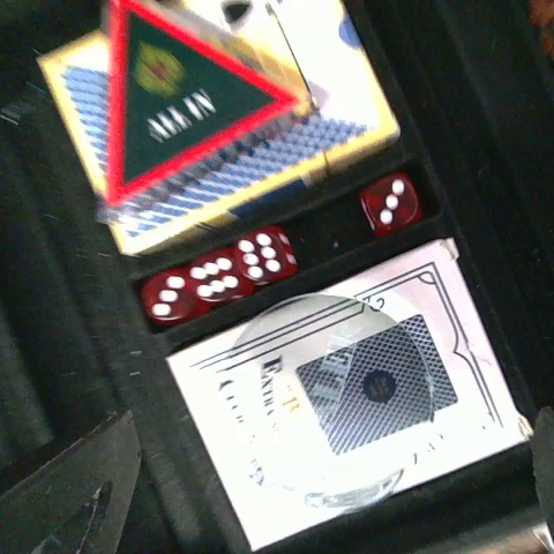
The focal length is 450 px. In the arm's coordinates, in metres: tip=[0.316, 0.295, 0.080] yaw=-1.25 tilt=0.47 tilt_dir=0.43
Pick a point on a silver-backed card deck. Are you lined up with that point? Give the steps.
Silver-backed card deck: pixel (419, 287)
Spot straight below the gripper: (340, 401)
Gap right in the picture ≈ 0.022 m
Gap up in the picture ≈ 0.033 m
Picture right, in the arm's axes = (cos(yaw), sin(yaw)) = (cos(-1.25), sin(-1.25)) = (0.315, -0.949)
Picture up, in the arm's axes = (-sin(yaw), cos(yaw)) = (0.949, 0.315)
Move = gap right × picture right + gap up × picture up = 0.022 × (0.315, -0.949) + 0.033 × (0.949, 0.315) = (0.038, -0.010) m
New position = tip + move = (0.316, 0.295) + (0.038, -0.010) = (0.354, 0.285) m
Length of the move = √(0.038² + (-0.010)²) = 0.039 m
Lined up (within 0.02 m)? 0.039 ≥ 0.02, so no
